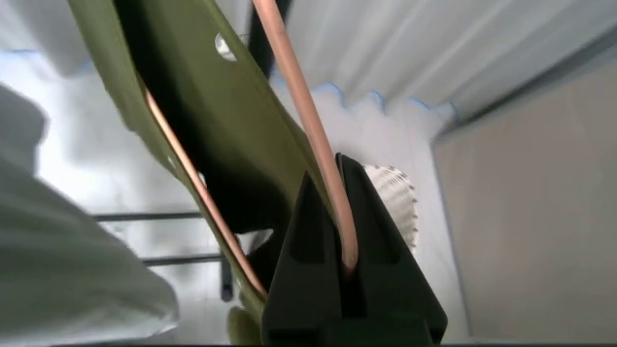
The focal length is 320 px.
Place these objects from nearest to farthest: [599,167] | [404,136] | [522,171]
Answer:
[599,167], [522,171], [404,136]

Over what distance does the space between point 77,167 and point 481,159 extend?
4.666 ft

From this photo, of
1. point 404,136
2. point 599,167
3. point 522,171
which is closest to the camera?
point 599,167

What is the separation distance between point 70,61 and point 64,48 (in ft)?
0.19

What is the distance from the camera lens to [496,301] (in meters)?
1.13

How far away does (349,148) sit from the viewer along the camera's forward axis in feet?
4.30

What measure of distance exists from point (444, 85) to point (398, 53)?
13.78 inches

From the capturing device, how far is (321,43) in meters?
1.03

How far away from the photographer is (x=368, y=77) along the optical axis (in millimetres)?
1176

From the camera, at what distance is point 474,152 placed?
1.24m

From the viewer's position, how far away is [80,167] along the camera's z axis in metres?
0.99

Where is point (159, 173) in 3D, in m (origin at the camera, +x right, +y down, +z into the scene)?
(-0.501, -0.001, 1.054)

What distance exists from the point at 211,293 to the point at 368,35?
96.4 centimetres

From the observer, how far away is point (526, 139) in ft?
3.44

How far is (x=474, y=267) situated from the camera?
3.987 ft

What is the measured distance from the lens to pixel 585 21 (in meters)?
0.94

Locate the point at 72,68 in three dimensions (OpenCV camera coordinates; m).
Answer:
(-0.799, -0.356, 1.046)

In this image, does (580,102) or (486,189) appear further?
(486,189)

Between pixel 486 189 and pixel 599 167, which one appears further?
pixel 486 189

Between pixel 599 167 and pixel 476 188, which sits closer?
pixel 599 167

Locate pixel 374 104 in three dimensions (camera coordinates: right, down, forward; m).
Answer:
(0.300, -0.314, 1.423)

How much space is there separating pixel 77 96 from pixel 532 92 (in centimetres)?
154.4

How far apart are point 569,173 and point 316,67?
0.87 meters
